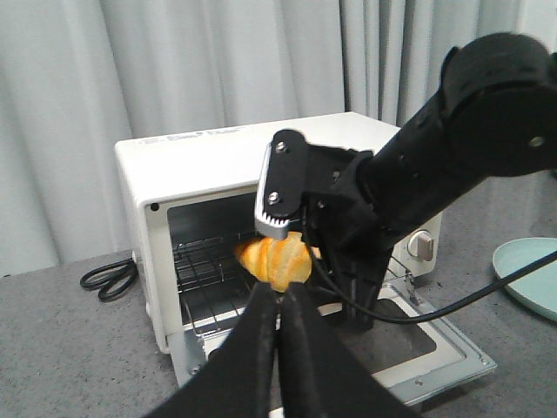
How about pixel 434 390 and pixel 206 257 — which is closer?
pixel 434 390

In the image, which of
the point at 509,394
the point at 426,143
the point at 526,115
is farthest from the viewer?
the point at 509,394

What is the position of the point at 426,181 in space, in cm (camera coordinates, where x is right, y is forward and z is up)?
(8.0, 23.5, 0.5)

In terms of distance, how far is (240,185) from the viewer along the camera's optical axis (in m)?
0.402

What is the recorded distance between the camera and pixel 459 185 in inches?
9.02

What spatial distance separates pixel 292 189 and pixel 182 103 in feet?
1.439

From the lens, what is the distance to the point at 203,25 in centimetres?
64.8

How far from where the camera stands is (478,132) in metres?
0.198

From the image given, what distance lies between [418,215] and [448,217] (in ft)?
1.784

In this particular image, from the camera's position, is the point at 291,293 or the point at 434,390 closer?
the point at 291,293

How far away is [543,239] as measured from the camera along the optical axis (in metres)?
0.629

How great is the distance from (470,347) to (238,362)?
1.379ft

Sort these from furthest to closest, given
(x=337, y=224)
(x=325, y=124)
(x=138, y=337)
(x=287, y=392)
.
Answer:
(x=325, y=124)
(x=138, y=337)
(x=337, y=224)
(x=287, y=392)

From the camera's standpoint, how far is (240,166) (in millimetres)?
439

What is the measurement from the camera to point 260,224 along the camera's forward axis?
27.5 centimetres

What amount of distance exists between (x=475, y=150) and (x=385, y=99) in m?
0.653

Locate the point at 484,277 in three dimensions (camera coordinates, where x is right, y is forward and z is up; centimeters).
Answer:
(28.1, 59.2, -11.7)

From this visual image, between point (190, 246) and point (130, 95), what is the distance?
242mm

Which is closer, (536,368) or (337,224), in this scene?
(337,224)

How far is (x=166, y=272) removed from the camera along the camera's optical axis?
16.13 inches

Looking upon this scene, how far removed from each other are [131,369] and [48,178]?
31.9 cm

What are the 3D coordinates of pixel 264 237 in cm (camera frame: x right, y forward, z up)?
(-1.7, 47.7, -5.1)

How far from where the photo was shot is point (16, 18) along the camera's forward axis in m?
0.545
